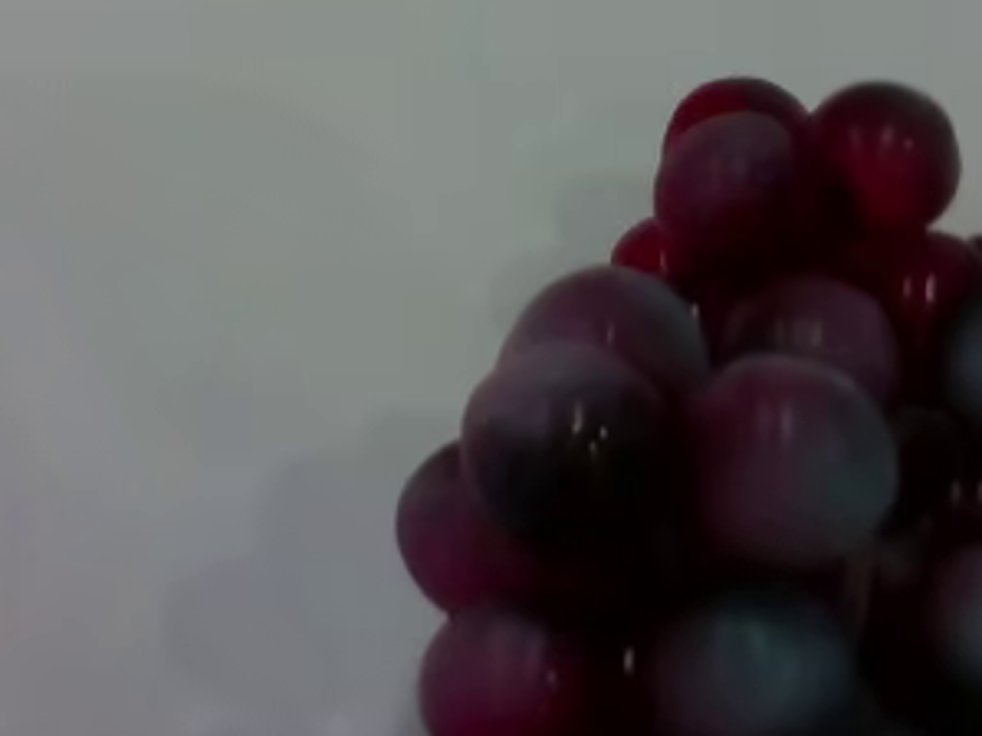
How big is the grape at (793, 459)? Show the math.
Actual size ≈ 2.0 cm
Endpoints: (793, 356), (793, 570)
Size in the image = 570 − 356 = 214 px
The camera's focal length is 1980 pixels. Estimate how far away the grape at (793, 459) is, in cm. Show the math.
Depth = focal length × actual size ÷ size in the image = 1980 × 2.0 ÷ 214 = 18.5 cm
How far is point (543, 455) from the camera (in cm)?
18.3
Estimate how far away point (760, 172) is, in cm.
21.4
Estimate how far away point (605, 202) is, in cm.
27.3
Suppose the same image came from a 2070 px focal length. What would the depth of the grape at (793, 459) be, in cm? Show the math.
Depth = focal length × actual size ÷ size in the image = 2070 × 2.0 ÷ 214 = 19.3 cm
